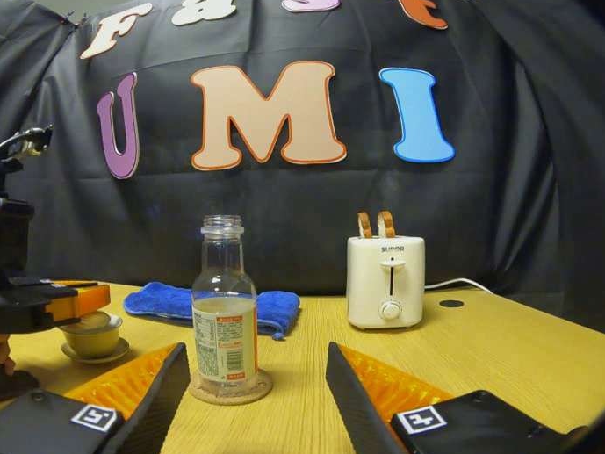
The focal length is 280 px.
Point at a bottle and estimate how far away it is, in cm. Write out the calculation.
Location: (224, 293)
Endpoints: (192, 307), (256, 304)
Span in the image = √((256 − 192)² + (307 − 304)²) = 64 px
Actual span ≈ 6.2 cm
Depth = focal length × actual span ÷ span in the image = 280 × 6.2 ÷ 64 = 27.1 cm
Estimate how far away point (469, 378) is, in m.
0.225
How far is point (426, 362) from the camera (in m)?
0.298
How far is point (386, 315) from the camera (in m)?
0.421
